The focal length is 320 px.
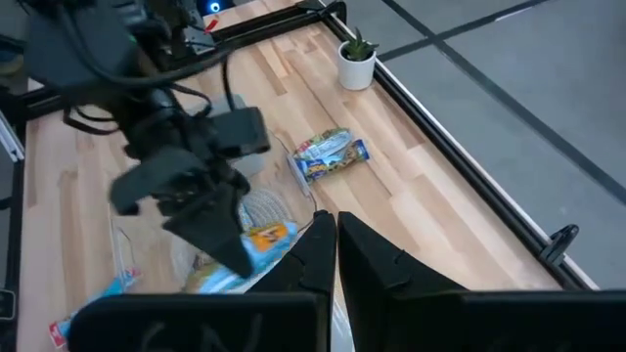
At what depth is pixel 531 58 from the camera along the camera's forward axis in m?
1.96

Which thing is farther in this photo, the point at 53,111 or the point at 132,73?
the point at 53,111

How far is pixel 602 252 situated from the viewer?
127.7 cm

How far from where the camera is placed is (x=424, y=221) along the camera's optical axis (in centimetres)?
50.9

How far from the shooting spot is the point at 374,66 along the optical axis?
653mm

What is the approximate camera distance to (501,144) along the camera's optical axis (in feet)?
5.26

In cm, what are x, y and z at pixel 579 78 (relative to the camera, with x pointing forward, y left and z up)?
(182.9, -155.7, 55.2)

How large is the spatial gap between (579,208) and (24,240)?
187.5 centimetres

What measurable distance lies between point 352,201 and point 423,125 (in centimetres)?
21.1

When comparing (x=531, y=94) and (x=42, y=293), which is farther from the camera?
(x=531, y=94)

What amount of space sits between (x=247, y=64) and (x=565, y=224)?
1457mm

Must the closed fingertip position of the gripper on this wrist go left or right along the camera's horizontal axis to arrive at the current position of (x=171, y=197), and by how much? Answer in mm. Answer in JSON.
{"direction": "left", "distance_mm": 112}

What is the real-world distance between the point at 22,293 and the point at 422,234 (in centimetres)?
62.1

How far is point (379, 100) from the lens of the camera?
66.1cm

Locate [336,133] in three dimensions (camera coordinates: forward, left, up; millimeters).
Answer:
(595, -49, 76)

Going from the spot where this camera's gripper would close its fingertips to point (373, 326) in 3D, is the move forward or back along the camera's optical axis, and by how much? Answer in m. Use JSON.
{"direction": "back", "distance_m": 0.039}

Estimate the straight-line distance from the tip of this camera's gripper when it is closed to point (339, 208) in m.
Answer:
0.42

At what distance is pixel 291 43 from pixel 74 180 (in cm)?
55.3

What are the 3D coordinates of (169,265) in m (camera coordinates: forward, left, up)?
(0.493, 0.219, -0.142)

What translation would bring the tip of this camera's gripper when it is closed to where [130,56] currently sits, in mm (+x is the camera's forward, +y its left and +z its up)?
(99, 129, 96)

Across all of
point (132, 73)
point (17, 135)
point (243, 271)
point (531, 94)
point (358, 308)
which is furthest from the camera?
point (531, 94)

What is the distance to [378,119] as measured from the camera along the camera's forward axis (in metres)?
0.63

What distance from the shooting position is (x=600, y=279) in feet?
4.01

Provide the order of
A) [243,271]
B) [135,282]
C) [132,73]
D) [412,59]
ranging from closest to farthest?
[132,73] < [243,271] < [135,282] < [412,59]

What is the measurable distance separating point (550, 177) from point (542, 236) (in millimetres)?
1279

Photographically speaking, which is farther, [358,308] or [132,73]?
[132,73]

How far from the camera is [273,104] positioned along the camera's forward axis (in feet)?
2.21
